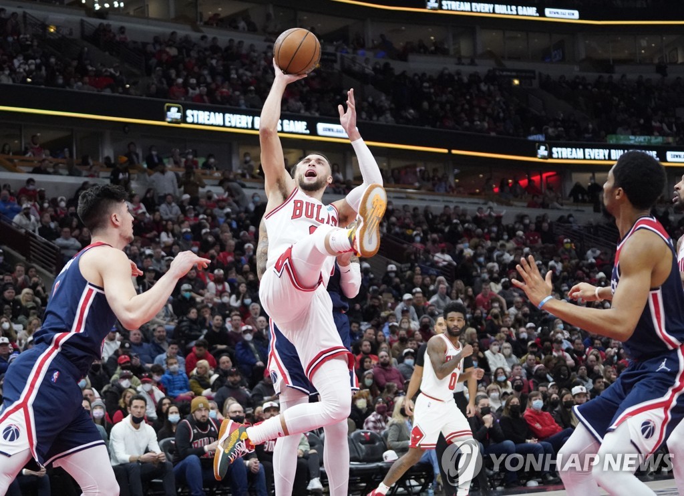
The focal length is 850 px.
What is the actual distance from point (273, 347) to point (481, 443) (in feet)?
21.2

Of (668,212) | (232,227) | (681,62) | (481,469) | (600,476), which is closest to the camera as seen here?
(600,476)

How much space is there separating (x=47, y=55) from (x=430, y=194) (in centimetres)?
1388

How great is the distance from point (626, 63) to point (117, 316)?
39.5 meters

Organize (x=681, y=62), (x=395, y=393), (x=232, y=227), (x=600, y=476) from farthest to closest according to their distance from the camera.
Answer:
(x=681, y=62) → (x=232, y=227) → (x=395, y=393) → (x=600, y=476)

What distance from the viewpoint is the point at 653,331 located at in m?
4.61

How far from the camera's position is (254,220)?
21547 millimetres

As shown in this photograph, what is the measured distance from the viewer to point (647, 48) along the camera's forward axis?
4147 centimetres

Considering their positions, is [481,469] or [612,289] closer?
[612,289]

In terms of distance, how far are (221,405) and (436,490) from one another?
3.20 meters

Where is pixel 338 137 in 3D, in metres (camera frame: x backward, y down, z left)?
(-27.84, -3.62, 0.12)

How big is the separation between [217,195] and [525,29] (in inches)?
865

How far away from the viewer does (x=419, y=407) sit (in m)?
9.72

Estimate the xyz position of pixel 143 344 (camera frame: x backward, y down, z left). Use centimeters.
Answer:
(-1359, 154, 317)

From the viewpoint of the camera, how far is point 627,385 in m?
4.73

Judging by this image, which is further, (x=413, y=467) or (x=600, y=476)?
(x=413, y=467)

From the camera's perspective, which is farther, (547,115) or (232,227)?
(547,115)

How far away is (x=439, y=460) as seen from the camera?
35.9 ft

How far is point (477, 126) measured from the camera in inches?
1273

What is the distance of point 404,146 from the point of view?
1184 inches

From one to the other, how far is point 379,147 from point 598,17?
549 inches

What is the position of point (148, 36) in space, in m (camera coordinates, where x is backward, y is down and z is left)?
(-29.47, -7.32, 6.70)

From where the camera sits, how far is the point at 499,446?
40.2 ft
